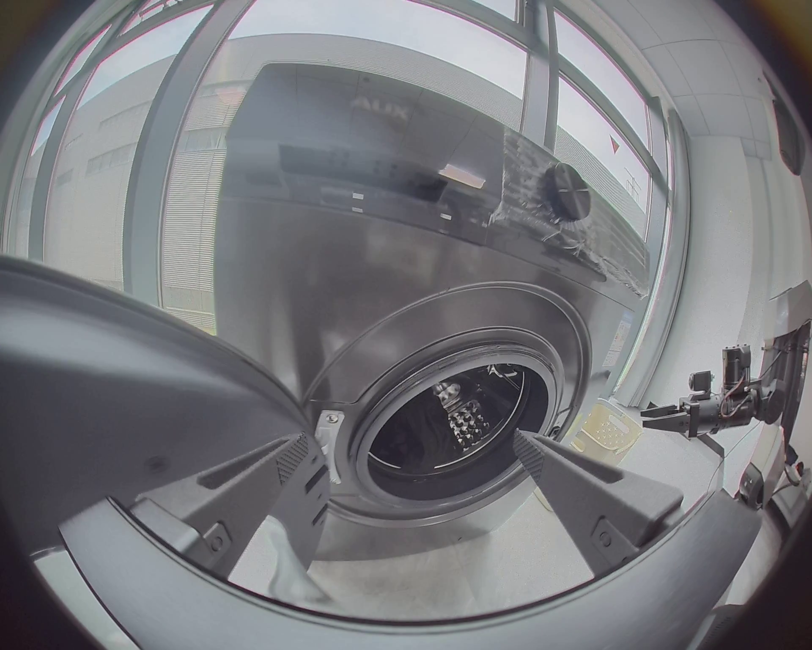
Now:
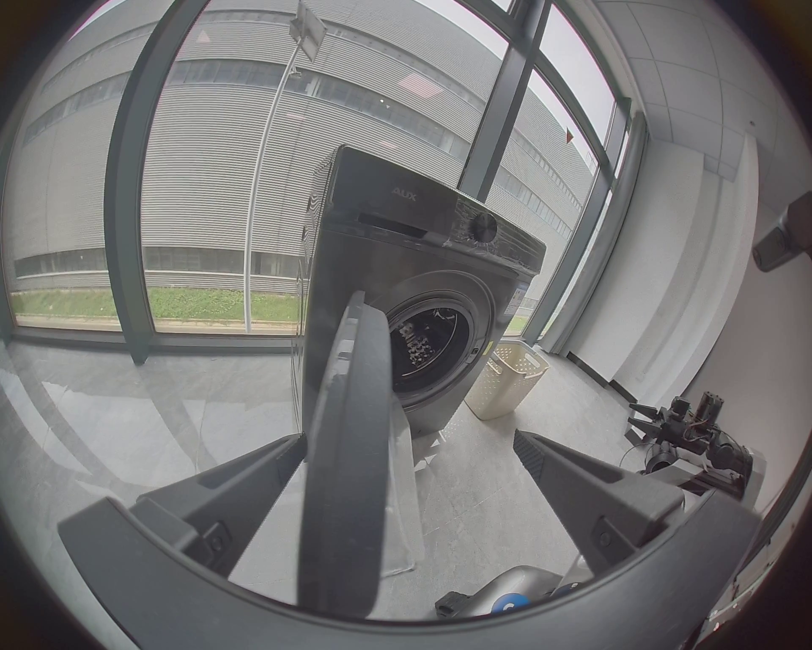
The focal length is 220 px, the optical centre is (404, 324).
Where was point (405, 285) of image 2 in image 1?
[413, 315]
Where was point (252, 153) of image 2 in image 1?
hidden
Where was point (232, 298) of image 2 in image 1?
hidden
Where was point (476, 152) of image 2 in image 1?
hidden
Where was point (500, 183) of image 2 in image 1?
hidden
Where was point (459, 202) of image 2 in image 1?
[510, 137]
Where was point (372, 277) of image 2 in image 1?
[328, 294]
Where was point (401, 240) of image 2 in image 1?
[388, 204]
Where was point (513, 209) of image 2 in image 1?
hidden
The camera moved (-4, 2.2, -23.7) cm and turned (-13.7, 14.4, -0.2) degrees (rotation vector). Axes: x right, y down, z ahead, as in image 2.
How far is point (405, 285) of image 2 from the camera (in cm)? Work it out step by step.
In image 1: (413, 315)
Lens distortion: small
Corrected for the turn = (413, 315) rotated by (13.7, -14.4, 0.2) degrees = (356, 260)
Parallax in x = 356 - 405 = -49 px
Pixels from centre = 356 - 404 = -48 px
Depth = (focal length * move right - pixels from centre * move ahead) / parallax = (220 * (-4) - (-48) * (-23.7)) / (-49) = (-880 - 1137.6) / (-49) = -2017.6 / (-49) = 41.2 cm
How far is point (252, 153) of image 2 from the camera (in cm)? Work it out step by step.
In image 1: hidden, so can't triangulate
Depth by eye ~ 58.1 cm
